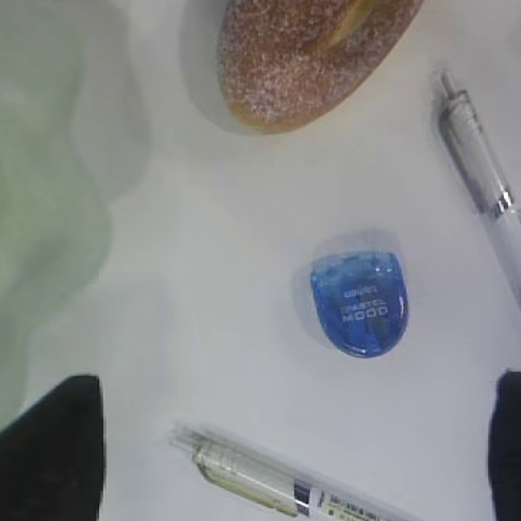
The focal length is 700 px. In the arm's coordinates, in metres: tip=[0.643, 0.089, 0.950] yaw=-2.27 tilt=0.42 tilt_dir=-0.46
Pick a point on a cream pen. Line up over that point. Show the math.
Cream pen: at (342, 511)
Spot straight below the gripper: (332, 336)
Gap right in the image ≈ 0.003 m
Gap up in the image ≈ -0.069 m
Image right, in the arm's axes = (cos(yaw), sin(yaw)) = (cos(-2.27), sin(-2.27)) = (-0.644, -0.765)
Image up, in the arm's axes = (-sin(yaw), cos(yaw)) = (0.765, -0.644)
Move = gap right · image right + gap up · image up = 0.003 · (-0.644, -0.765) + (-0.069) · (0.765, -0.644) = (-0.055, 0.042) m
New position = tip + move = (0.643, 0.089) + (-0.055, 0.042) = (0.588, 0.131) m
Distance to move = √((-0.055)² + 0.042²) = 0.069 m
Lined up before the move (within 0.02 m)? 0.069 ≥ 0.02, so no
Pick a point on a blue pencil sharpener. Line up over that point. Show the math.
Blue pencil sharpener: at (359, 303)
Spot straight below the gripper: (332, 336)
Gap right in the image ≈ 0.010 m
Gap up in the image ≈ 0.014 m
Image right, in the arm's axes = (cos(yaw), sin(yaw)) = (cos(-2.27), sin(-2.27)) = (-0.644, -0.765)
Image up, in the arm's axes = (-sin(yaw), cos(yaw)) = (0.765, -0.644)
Move = gap right · image right + gap up · image up = 0.010 · (-0.644, -0.765) + 0.014 · (0.765, -0.644) = (0.004, -0.017) m
New position = tip + move = (0.643, 0.089) + (0.004, -0.017) = (0.647, 0.072) m
Distance to move = √(0.004² + (-0.017)²) = 0.017 m
Lined up before the move (within 0.02 m)? 0.017 < 0.02, so yes
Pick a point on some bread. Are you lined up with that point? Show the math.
Bread: at (330, 17)
Spot straight below the gripper: (332, 336)
Gap right in the image ≈ 0.000 m
Gap up in the image ≈ 0.112 m
Image right, in the arm's axes = (cos(yaw), sin(yaw)) = (cos(-2.27), sin(-2.27)) = (-0.644, -0.765)
Image up, in the arm's axes = (-sin(yaw), cos(yaw)) = (0.765, -0.644)
Move = gap right · image right + gap up · image up = 0.000 · (-0.644, -0.765) + 0.112 · (0.765, -0.644) = (0.086, -0.072) m
New position = tip + move = (0.643, 0.089) + (0.086, -0.072) = (0.729, 0.017) m
Distance to move = √(0.086² + (-0.072)²) = 0.112 m
Lined up (within 0.02 m)? 0.112 ≥ 0.02, so no
